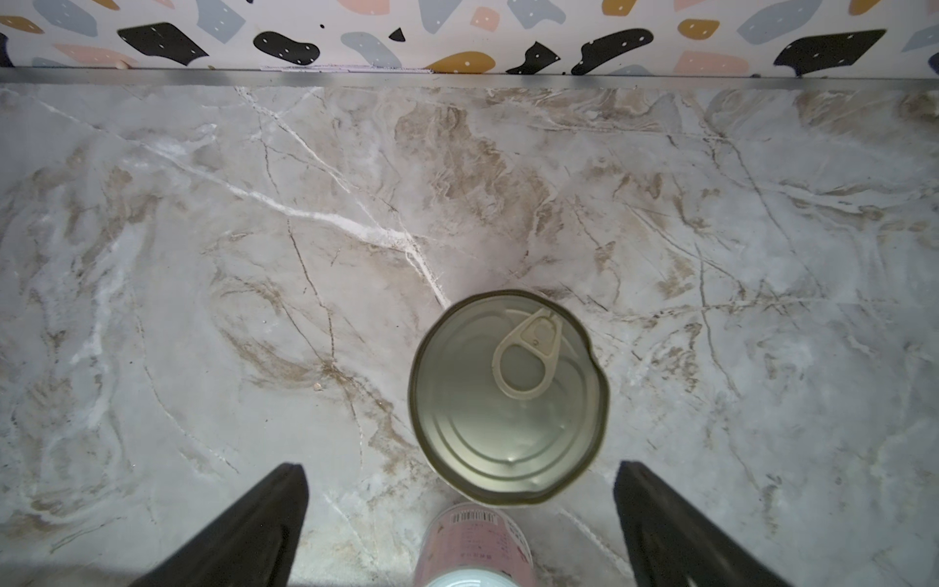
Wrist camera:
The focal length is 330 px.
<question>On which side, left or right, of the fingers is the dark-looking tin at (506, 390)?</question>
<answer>right</answer>
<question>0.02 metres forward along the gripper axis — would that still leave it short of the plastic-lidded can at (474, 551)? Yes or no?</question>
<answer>yes</answer>
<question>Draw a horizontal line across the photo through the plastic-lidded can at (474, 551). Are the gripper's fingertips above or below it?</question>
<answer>above</answer>
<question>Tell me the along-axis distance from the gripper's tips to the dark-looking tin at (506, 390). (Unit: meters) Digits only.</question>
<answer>0.032</answer>
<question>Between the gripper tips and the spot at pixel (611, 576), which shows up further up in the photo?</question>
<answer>the gripper tips</answer>
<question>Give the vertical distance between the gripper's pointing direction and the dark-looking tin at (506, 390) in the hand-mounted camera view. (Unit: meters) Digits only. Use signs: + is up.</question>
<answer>0.003</answer>
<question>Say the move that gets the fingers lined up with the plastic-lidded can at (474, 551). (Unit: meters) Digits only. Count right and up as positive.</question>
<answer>[0.005, -0.096]</answer>
